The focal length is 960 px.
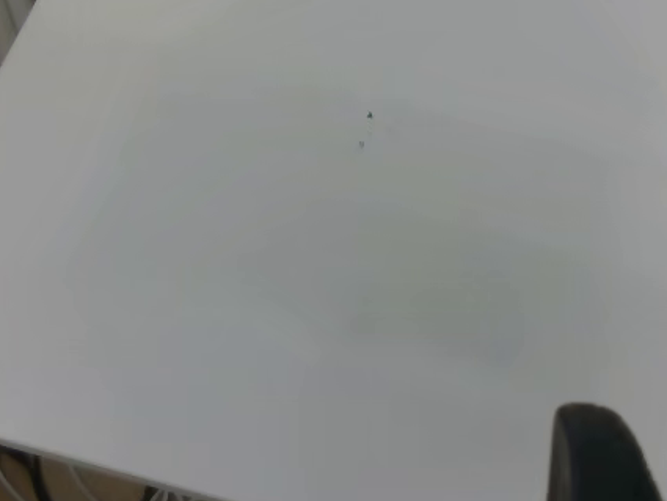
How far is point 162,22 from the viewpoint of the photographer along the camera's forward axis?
588mm

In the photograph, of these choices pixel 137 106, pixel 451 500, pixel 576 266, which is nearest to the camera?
pixel 451 500

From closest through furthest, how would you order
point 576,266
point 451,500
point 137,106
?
point 451,500, point 576,266, point 137,106

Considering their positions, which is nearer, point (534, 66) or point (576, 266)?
point (576, 266)

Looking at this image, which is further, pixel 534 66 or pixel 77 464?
pixel 534 66

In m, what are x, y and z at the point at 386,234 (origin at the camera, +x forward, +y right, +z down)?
(0.519, 0.029, -0.009)

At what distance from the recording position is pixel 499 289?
503 mm

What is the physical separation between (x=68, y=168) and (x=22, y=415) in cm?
14.2

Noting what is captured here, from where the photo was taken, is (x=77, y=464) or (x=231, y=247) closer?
(x=77, y=464)

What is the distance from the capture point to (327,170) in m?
0.54

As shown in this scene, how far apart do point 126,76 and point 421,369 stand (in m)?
0.25

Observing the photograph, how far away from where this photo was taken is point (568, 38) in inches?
22.77

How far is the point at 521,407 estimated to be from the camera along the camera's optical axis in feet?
1.55

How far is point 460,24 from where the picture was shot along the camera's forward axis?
585 mm

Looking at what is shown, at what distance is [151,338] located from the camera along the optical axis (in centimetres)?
49.4

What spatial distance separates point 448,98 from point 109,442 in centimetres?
26.8

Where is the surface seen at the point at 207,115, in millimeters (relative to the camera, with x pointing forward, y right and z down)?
(557, -72, -78)

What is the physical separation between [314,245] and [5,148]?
0.18m

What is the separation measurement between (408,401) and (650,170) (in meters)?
0.19

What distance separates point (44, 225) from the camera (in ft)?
1.72

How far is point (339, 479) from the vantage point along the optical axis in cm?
45.8

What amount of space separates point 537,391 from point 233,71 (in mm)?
257

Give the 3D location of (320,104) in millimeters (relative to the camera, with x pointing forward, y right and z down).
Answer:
(559, -7, -85)
